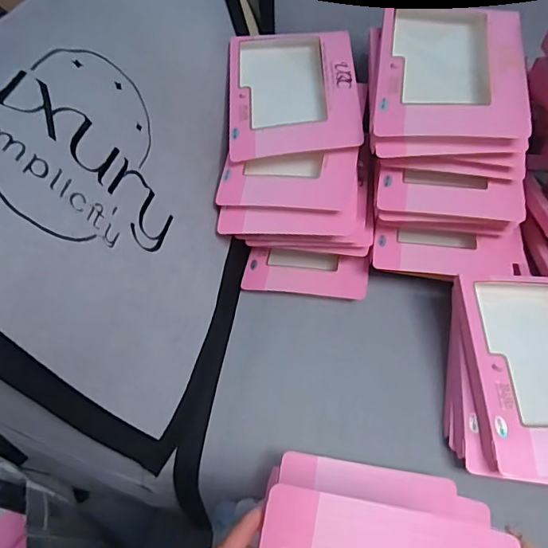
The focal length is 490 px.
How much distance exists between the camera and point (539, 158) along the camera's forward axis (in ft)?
2.105

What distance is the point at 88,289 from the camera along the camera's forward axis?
0.413 m

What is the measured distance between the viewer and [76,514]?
68.9 centimetres

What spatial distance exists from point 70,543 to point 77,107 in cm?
55.9

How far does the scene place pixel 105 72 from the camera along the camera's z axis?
465mm

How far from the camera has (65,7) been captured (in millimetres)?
475

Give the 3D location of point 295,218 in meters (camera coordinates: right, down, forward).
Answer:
(0.025, -0.065, 0.566)

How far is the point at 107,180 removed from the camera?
17.44 inches

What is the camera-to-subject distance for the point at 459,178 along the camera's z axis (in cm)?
56.1

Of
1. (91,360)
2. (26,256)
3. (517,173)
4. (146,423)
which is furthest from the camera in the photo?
(517,173)

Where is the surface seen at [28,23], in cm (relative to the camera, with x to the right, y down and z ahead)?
(-22.8, -23.3, 45.1)

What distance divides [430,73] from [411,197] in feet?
0.467

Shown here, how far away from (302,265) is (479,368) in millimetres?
254

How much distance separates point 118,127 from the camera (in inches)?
18.26

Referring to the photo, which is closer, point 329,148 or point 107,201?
point 107,201

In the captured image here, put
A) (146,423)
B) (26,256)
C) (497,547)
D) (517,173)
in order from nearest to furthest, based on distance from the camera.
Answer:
1. (497,547)
2. (26,256)
3. (146,423)
4. (517,173)

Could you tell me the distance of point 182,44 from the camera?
57.8cm

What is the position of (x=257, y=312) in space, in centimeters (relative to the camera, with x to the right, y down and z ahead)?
(-2.0, 4.8, 60.1)

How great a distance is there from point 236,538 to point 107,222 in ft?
0.917

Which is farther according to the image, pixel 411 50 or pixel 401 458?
pixel 411 50

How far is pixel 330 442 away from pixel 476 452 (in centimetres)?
13.9

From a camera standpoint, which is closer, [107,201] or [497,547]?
[497,547]

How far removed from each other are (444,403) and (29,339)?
403mm
